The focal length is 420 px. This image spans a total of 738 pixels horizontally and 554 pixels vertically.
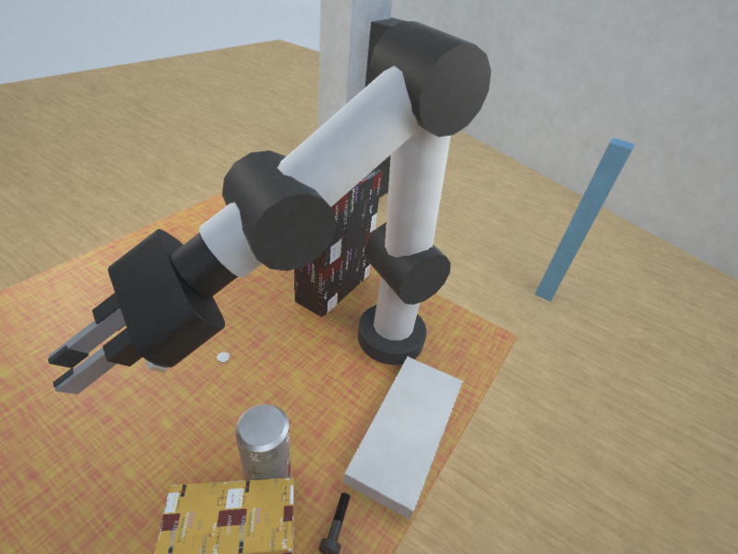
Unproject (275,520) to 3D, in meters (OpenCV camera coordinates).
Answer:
(-0.092, 0.239, 0.411)

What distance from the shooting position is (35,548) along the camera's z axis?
0.435 metres

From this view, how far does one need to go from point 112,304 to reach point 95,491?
23.6cm

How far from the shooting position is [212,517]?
40.7 centimetres

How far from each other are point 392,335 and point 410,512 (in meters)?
0.246

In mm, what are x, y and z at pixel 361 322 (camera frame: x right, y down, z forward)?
(-13, 74, 679)

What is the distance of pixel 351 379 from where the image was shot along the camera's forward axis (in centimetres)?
63.4

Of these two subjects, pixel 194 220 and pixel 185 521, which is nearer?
pixel 185 521

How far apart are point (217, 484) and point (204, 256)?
236 millimetres

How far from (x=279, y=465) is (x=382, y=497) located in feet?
0.442

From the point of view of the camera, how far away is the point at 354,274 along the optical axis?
762 millimetres

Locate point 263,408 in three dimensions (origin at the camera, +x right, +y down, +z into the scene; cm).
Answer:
(-11.0, 13.7, 43.6)

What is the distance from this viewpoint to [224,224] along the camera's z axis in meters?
0.390

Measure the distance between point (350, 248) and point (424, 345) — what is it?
20.5 centimetres

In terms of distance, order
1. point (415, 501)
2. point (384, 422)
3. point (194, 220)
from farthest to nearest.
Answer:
point (194, 220) → point (384, 422) → point (415, 501)

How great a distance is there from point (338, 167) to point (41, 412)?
1.672 ft

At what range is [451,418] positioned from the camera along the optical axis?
1.974 ft

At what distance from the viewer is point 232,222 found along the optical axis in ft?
1.276

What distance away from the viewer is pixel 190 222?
35.16 inches

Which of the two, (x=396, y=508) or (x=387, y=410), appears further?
(x=387, y=410)

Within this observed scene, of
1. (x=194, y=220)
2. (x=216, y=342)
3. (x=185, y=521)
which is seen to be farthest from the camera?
(x=194, y=220)

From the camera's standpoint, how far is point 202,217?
91.3 centimetres

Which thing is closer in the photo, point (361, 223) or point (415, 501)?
point (415, 501)
